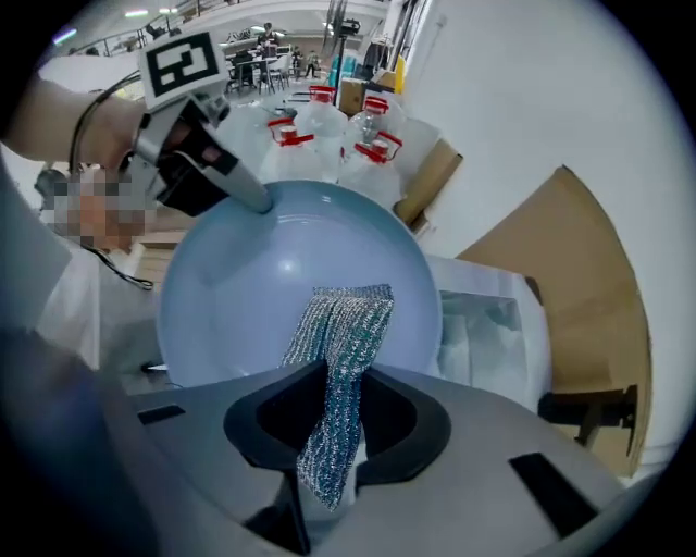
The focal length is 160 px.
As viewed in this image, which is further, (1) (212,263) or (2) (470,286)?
(2) (470,286)

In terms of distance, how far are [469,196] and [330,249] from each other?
61.7cm

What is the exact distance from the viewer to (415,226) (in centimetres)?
82.3

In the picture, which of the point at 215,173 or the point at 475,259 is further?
the point at 475,259

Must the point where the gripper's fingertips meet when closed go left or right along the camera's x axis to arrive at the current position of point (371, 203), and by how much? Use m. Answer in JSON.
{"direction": "right", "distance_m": 0.031}

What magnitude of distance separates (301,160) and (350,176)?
0.19 metres

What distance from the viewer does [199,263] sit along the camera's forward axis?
13.5 centimetres

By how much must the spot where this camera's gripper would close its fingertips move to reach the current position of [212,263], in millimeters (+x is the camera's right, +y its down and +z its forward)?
(-131, -69, 36)

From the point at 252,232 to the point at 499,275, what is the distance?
355 millimetres

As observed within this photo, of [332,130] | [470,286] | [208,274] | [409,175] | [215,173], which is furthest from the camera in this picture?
[409,175]

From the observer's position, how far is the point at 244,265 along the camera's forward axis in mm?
156

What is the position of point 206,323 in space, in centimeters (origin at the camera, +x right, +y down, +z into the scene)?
(-14.3, 4.5, 13.5)

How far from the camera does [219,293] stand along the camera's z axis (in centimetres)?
14.6

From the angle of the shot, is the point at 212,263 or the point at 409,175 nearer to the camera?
the point at 212,263

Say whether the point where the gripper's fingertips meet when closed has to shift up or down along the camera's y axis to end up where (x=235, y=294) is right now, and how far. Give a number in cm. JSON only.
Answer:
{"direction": "up", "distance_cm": 3.7}

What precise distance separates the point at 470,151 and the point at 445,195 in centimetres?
20.8

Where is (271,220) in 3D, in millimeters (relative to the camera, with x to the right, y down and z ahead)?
(-80, -63, 161)

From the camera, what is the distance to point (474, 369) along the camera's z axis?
0.26 metres

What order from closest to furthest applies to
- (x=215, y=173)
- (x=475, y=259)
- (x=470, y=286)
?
(x=215, y=173) < (x=470, y=286) < (x=475, y=259)

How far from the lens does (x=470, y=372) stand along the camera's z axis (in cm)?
26.5

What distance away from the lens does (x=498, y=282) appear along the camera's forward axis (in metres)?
0.21

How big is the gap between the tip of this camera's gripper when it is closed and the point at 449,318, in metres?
0.30

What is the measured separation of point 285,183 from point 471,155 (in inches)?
27.87

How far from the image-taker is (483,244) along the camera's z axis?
419 millimetres

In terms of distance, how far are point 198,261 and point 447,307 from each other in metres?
0.35

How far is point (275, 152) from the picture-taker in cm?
48.3

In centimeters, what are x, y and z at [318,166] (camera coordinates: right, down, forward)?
(-11.6, -45.2, 58.5)
